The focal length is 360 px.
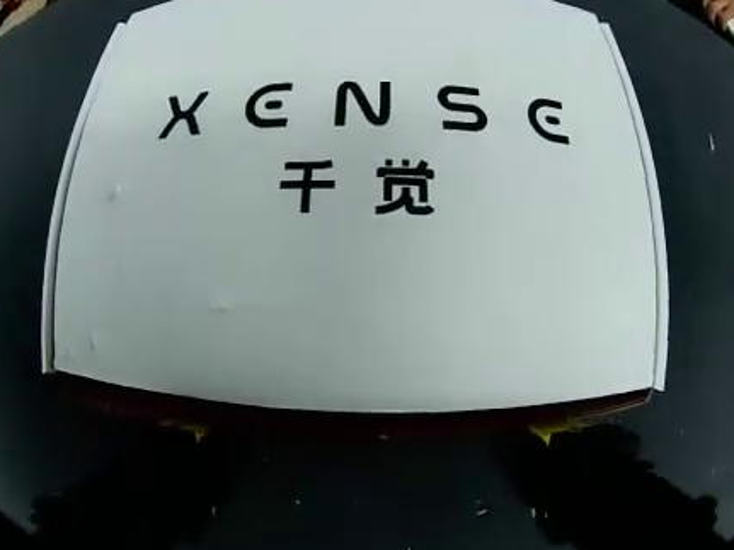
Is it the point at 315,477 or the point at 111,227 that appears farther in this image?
the point at 315,477

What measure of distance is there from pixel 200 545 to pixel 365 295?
0.146m

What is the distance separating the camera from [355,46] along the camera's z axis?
76 mm

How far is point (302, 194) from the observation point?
72 mm

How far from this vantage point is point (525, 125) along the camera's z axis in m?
0.076

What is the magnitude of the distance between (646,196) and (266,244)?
0.099m

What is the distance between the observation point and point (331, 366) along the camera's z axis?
6.9 cm

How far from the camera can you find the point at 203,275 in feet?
0.230

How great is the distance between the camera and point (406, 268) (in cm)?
7.1

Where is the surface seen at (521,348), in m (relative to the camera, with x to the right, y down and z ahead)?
(0.033, 0.016, 0.070)

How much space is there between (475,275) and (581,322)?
0.029 metres

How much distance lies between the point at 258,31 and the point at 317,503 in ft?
0.516

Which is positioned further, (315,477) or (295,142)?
(315,477)

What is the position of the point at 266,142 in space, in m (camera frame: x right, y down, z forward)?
(-0.022, -0.029, 0.073)

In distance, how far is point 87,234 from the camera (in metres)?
0.070

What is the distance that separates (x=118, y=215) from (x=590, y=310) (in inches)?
4.48

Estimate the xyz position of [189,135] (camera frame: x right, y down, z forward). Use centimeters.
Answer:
(-4.2, -3.3, 7.3)

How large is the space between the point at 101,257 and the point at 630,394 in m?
0.136

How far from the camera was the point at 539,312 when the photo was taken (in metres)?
0.071

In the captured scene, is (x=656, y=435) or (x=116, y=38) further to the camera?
(x=656, y=435)

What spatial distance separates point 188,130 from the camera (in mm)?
73
